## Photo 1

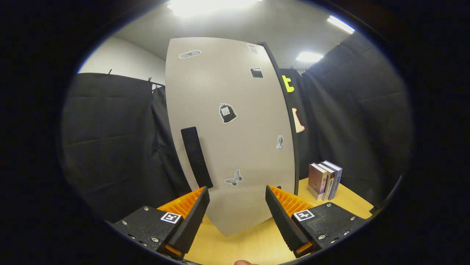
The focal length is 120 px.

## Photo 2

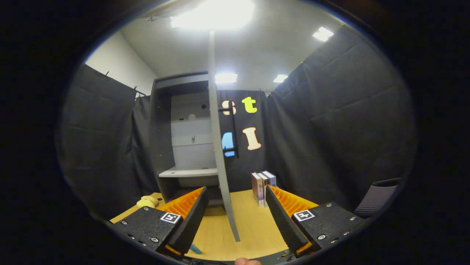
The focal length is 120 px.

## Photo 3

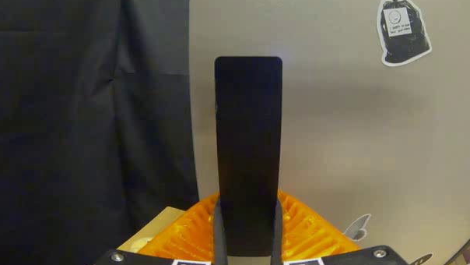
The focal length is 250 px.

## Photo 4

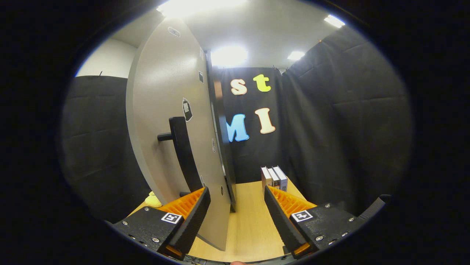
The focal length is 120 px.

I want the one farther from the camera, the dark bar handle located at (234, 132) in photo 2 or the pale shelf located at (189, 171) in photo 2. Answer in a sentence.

Between the dark bar handle located at (234, 132) in photo 2 and the pale shelf located at (189, 171) in photo 2, the object deeper in the scene is the dark bar handle.

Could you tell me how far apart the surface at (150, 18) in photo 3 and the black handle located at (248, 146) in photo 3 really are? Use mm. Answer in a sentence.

The surface at (150, 18) in photo 3 and the black handle located at (248, 146) in photo 3 sit about 984 millimeters from each other.

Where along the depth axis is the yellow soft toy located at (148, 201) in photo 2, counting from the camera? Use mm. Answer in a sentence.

The camera sees the yellow soft toy located at (148, 201) in photo 2 at a depth of 479 millimeters.

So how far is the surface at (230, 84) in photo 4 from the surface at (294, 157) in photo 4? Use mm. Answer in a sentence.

The distance of the surface at (230, 84) in photo 4 from the surface at (294, 157) in photo 4 is about 1077 millimeters.

